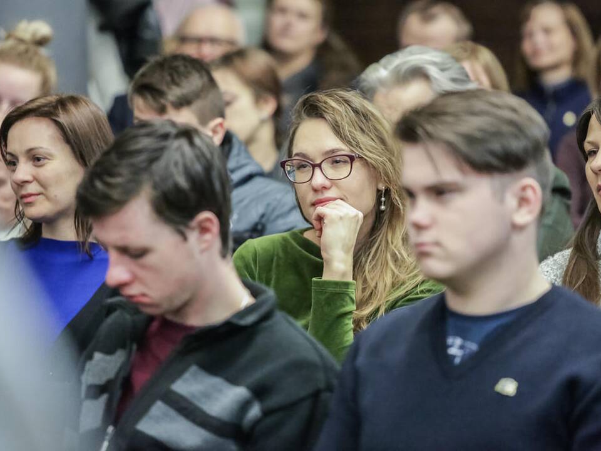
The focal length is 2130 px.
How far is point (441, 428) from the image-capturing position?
11.4 ft

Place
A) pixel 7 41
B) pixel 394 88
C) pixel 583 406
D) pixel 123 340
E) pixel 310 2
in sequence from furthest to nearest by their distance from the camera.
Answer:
pixel 310 2, pixel 7 41, pixel 394 88, pixel 123 340, pixel 583 406

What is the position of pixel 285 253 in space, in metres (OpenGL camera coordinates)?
(-0.04, -0.07, -5.66)

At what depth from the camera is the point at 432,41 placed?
10710mm

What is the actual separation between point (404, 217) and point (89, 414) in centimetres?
176

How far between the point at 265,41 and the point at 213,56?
1.52 meters

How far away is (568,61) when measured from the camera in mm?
10561

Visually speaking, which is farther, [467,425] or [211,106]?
[211,106]

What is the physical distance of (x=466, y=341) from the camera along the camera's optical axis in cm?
359

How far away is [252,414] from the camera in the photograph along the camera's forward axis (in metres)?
3.65

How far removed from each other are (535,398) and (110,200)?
2.71 ft

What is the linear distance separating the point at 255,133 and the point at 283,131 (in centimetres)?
60

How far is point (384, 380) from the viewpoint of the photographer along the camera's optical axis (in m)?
3.70

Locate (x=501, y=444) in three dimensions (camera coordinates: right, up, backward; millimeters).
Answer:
(319, -348, -3386)

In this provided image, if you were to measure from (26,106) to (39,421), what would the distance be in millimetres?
1867

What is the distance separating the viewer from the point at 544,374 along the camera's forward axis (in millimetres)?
3418

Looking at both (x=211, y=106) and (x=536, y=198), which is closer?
(x=536, y=198)

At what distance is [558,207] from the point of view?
286 inches

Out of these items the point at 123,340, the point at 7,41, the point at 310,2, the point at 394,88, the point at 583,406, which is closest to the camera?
the point at 583,406

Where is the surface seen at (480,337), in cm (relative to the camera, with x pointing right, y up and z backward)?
(30, -19, -357)

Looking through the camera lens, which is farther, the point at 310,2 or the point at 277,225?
the point at 310,2

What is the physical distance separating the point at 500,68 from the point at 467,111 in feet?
16.0

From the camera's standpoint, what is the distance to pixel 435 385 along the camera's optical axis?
355 cm
